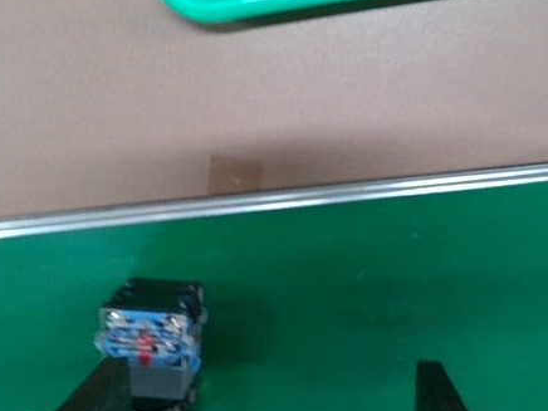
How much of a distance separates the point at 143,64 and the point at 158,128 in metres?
0.034

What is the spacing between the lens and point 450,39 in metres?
0.240

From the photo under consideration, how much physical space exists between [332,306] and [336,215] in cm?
4.0

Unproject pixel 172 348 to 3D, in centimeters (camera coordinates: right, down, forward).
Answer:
(-3.7, 5.2, 18.2)

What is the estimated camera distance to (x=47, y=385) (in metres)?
0.236

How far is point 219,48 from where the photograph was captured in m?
0.255

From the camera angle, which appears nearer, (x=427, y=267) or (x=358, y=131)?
(x=427, y=267)

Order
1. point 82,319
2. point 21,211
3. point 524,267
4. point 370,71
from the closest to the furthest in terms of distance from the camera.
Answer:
point 524,267
point 82,319
point 370,71
point 21,211

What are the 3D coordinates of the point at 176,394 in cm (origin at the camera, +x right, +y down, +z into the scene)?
(-3.6, 6.9, 18.3)

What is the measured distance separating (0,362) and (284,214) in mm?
153

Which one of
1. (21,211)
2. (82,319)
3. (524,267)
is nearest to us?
(524,267)

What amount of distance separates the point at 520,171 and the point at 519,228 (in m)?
0.024

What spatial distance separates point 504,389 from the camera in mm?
208

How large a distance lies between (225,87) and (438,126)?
0.115 meters

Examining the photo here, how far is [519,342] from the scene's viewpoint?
0.664ft

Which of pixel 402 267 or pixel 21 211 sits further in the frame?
pixel 21 211

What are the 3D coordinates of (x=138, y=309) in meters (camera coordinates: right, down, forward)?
(-0.050, 0.039, 0.184)

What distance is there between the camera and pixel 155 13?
0.254m

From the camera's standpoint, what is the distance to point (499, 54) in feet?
0.784

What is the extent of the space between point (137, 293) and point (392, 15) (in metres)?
0.179

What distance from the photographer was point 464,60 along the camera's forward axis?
24.2 centimetres

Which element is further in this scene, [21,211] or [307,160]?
[21,211]

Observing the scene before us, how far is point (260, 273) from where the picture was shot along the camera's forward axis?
208 millimetres
